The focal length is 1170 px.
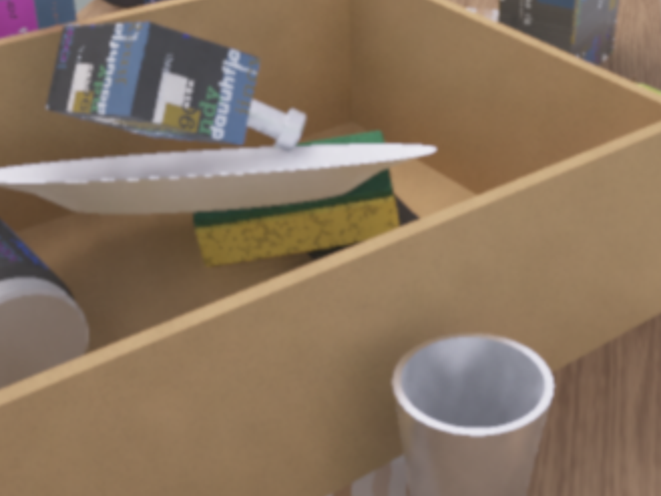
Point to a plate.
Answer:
[203, 185]

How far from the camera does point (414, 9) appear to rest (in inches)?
29.06

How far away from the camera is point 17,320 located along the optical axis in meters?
0.547

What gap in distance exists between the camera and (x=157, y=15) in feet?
2.339

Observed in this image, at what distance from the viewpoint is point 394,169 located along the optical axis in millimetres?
780

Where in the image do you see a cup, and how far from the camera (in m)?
(461,462), 0.458 m

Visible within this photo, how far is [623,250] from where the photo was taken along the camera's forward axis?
1.934ft

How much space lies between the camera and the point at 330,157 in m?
0.684

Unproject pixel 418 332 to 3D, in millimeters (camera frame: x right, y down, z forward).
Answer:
(39, 37, 518)

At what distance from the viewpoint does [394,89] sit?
0.785 m

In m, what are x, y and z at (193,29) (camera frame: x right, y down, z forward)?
(-0.083, -0.135, 0.732)

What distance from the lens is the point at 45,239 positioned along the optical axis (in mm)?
714
